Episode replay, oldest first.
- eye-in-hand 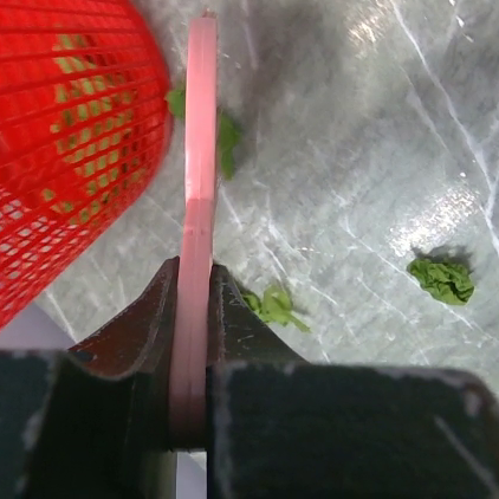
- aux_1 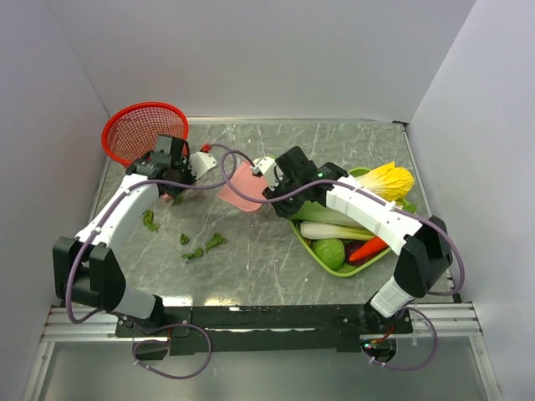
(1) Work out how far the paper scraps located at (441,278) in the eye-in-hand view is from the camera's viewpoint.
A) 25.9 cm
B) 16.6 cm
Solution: A
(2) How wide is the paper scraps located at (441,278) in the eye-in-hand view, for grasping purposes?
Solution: 2.4 cm
